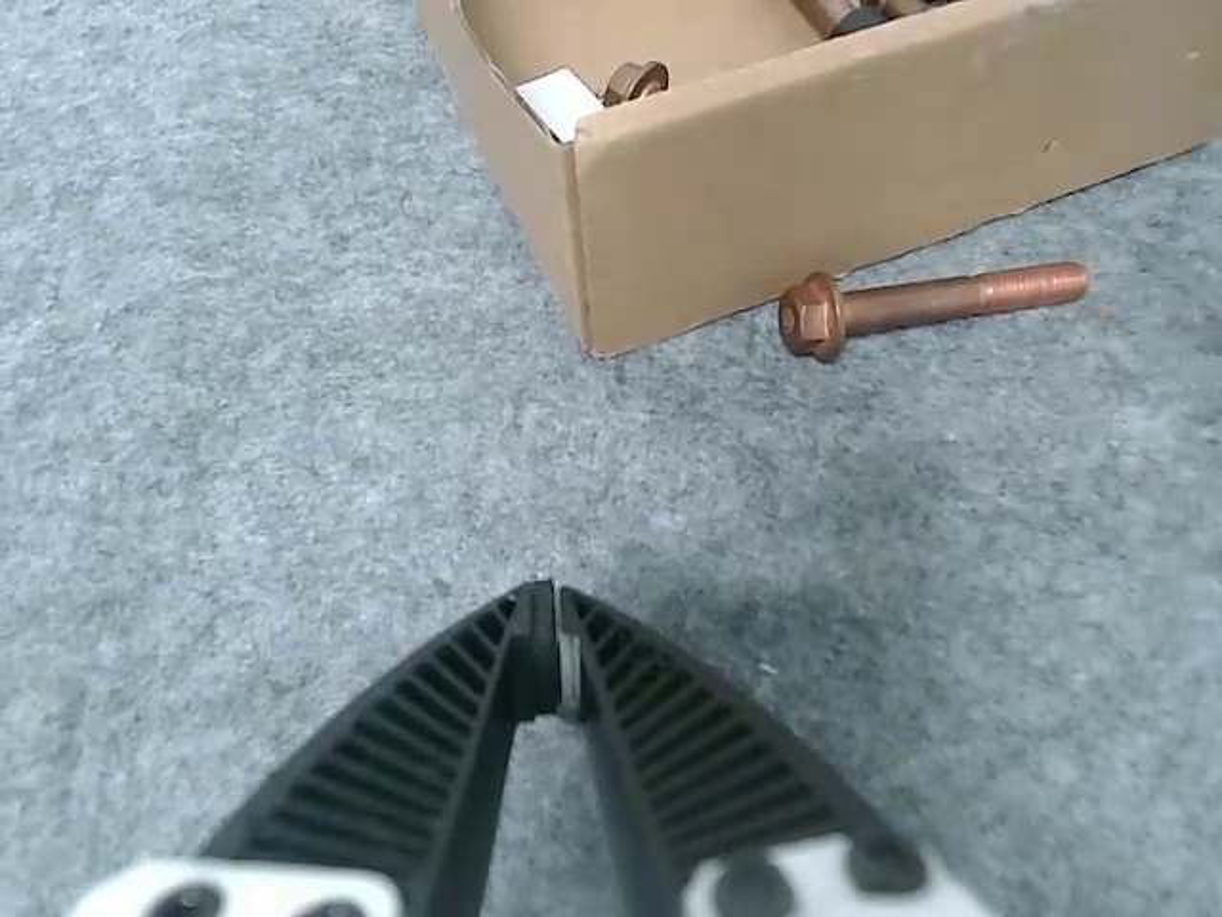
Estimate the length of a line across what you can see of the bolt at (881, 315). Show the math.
True size ≈ 6.3 cm
Opposite edges: (779, 320), (1035, 308)
Apparent size = √((1035 − 779)² + (320 − 308)²) = 256 px
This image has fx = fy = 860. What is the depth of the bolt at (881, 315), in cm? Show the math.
Distance = focal length × true size / apparent size = 860 × 6.3 / 256 = 21.2 cm
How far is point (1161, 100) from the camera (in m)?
0.21
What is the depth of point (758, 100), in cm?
15.6
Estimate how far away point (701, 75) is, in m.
0.25
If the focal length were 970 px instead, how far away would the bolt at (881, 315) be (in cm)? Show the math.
Distance = focal length × true size / apparent size = 970 × 6.3 / 256 = 23.9 cm
